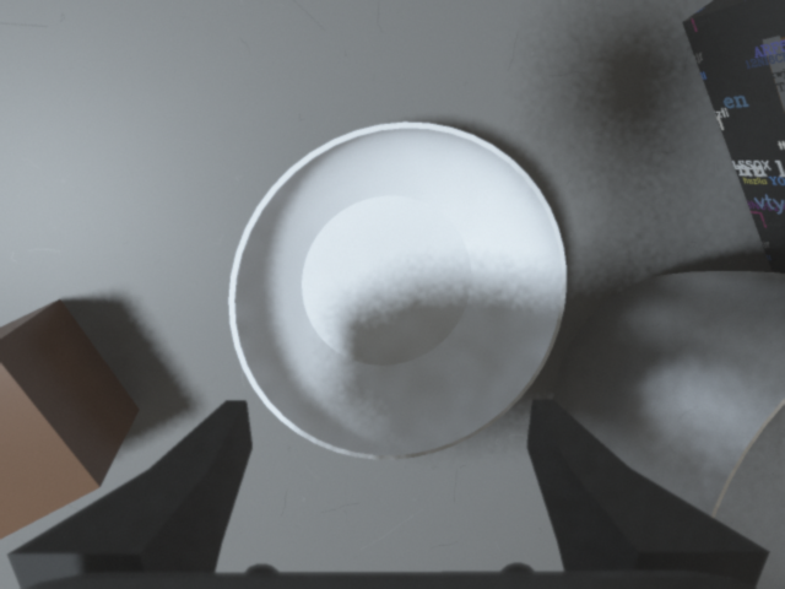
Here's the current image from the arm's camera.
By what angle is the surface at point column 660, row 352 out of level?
85 degrees

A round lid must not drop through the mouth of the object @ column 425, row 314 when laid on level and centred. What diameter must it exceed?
11.4 centimetres

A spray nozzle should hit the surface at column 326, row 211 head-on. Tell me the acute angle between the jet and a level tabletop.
57 degrees

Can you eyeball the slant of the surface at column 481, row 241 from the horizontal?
34 degrees

